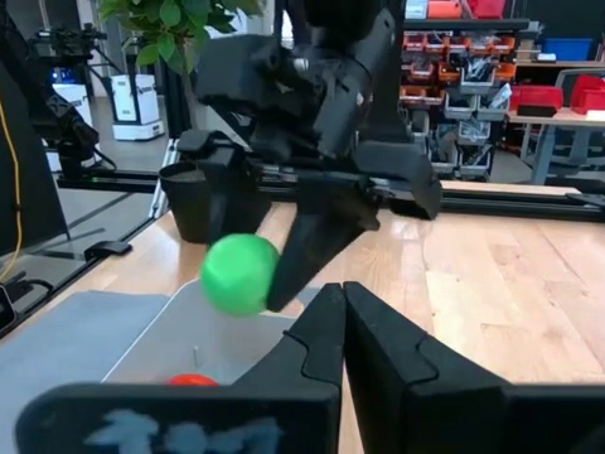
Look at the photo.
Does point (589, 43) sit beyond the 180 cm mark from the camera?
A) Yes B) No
A)
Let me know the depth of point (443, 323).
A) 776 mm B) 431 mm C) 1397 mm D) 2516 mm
B)
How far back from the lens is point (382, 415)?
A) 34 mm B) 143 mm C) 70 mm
C)
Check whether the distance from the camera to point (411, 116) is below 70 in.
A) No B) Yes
A)
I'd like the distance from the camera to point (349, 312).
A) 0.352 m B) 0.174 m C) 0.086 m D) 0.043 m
C)
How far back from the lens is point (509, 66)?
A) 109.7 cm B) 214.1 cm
B)
